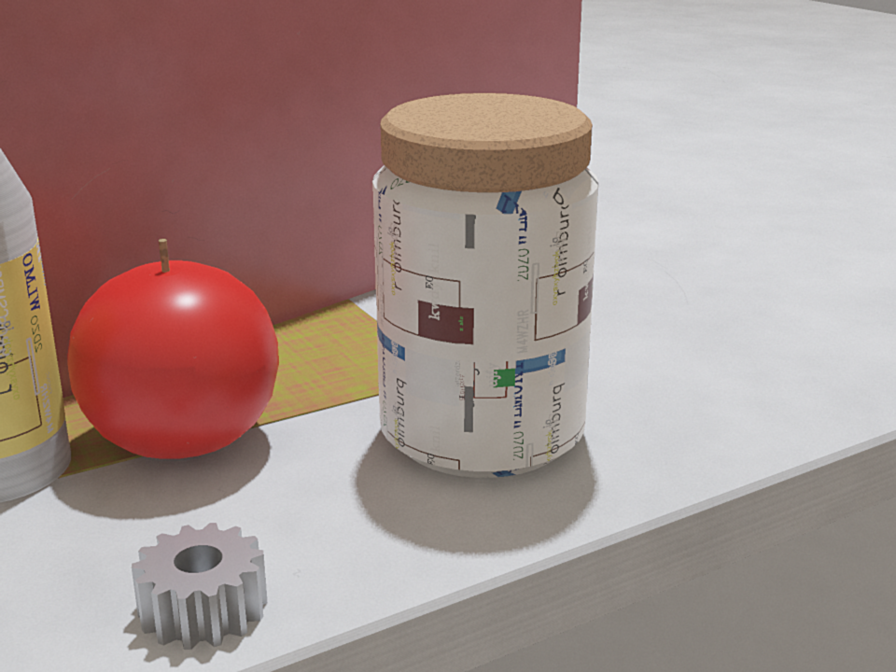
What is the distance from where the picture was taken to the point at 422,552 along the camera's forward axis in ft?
1.097

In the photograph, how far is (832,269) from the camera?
0.540m

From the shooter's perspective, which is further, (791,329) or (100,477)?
(791,329)

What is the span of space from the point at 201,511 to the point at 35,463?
55 mm

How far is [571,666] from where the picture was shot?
4.916 feet

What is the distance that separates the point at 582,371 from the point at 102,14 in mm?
198

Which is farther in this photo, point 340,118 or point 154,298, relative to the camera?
point 340,118

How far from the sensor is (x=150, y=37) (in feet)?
1.320

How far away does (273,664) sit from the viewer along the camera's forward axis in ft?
0.958

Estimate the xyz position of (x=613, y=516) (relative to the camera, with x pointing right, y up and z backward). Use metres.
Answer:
(0.050, -0.055, -0.351)

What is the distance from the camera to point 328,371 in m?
0.440

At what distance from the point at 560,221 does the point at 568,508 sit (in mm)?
88

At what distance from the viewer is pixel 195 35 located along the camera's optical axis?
0.414m

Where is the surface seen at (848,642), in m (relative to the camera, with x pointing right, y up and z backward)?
(0.531, -0.406, -1.542)

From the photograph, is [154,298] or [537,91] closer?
[154,298]

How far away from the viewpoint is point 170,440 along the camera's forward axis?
1.168 ft

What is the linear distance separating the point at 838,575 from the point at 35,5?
1.547 metres
